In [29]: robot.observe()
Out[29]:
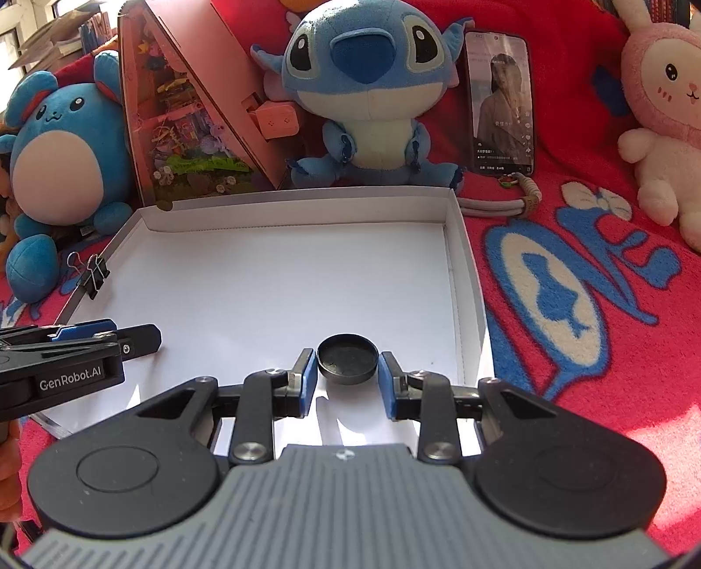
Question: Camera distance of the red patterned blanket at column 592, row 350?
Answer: 0.159 m

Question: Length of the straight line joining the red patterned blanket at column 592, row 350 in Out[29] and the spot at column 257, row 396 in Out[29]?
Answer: 0.195 m

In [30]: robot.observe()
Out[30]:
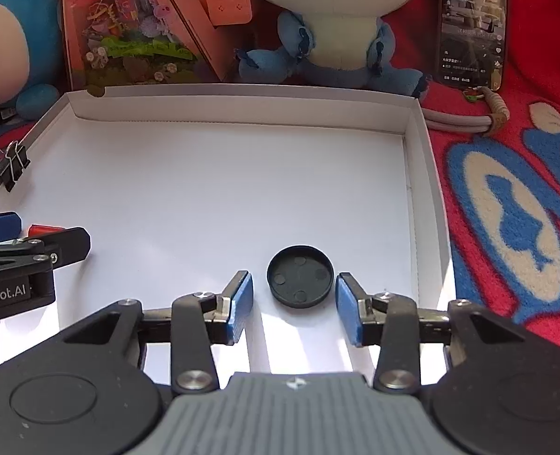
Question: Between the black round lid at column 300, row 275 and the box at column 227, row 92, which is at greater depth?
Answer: The box

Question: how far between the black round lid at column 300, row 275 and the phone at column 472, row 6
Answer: 0.294 m

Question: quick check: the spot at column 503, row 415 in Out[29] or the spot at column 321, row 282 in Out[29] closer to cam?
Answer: The spot at column 503, row 415 in Out[29]

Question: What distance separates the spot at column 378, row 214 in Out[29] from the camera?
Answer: 0.254 m

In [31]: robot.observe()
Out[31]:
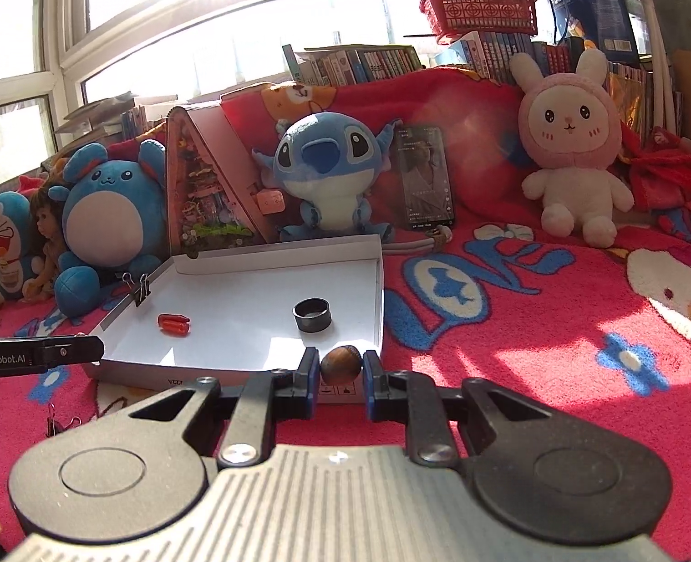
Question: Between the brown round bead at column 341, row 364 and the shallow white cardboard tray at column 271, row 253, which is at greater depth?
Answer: The shallow white cardboard tray

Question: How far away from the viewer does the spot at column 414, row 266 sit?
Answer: 0.388 m

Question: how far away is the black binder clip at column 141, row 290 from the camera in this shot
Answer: 0.365 m

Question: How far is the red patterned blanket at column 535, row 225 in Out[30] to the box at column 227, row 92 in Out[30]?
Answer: 0.233 m

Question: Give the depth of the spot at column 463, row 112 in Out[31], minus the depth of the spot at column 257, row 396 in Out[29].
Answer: 0.372 m

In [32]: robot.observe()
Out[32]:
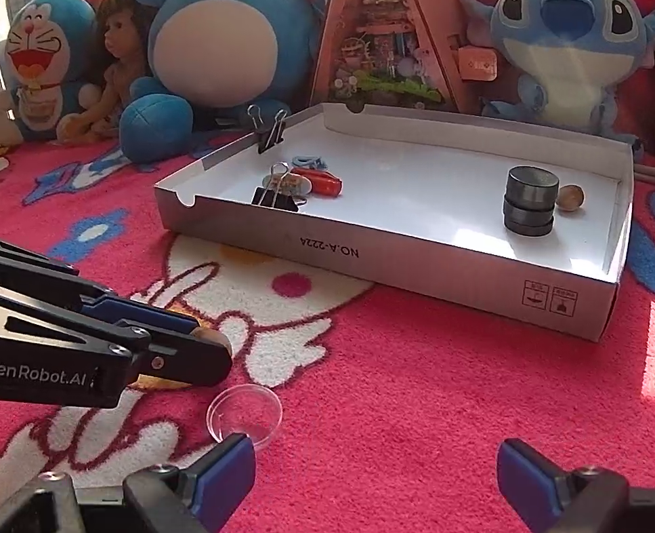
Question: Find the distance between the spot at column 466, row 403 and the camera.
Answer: 0.199 m

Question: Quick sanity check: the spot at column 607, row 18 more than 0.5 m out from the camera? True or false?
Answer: False

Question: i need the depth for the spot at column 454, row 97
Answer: 0.457 m

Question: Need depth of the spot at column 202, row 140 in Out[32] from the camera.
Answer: 0.543 m

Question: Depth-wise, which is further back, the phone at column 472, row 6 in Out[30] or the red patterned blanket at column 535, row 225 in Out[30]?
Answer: The phone

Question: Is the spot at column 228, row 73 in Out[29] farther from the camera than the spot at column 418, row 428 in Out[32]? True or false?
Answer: True

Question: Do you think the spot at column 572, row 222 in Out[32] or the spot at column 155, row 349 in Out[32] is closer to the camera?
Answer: The spot at column 155, row 349 in Out[32]

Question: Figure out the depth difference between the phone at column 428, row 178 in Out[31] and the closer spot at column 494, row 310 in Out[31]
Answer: 0.188 m

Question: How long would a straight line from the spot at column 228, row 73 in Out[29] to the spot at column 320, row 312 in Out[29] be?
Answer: 0.242 m

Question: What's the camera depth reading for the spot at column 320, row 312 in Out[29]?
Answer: 0.208 m

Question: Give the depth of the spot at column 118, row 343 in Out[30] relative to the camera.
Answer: 0.070 m

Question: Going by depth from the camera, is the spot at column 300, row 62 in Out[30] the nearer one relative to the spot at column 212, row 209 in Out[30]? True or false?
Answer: False

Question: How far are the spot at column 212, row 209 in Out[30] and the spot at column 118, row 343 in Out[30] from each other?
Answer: 0.143 m

